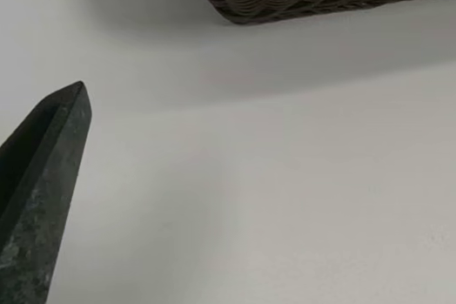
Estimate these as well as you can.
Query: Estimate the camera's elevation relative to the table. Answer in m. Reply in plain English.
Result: It's 0.289 metres up.
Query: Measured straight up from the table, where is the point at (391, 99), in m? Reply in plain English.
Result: It's 0.000 metres up.
